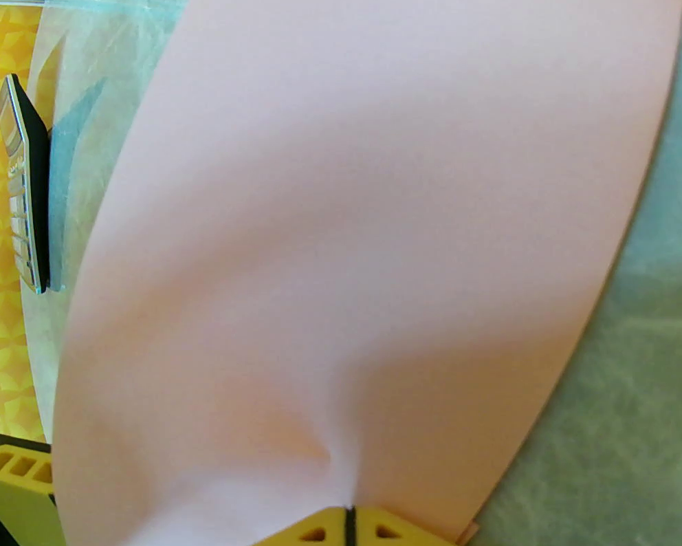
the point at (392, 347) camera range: 3.2 inches.
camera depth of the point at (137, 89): 6.2 inches.
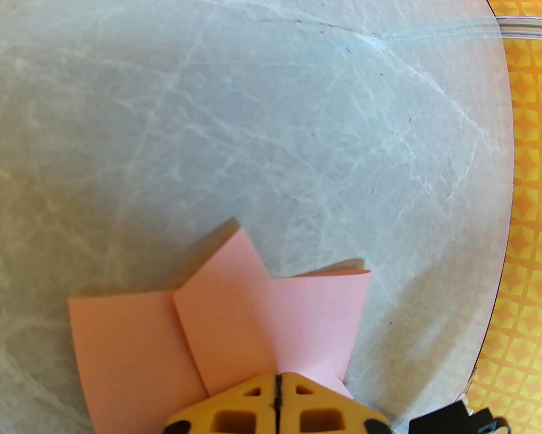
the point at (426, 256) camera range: 6.0 inches.
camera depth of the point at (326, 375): 4.3 inches.
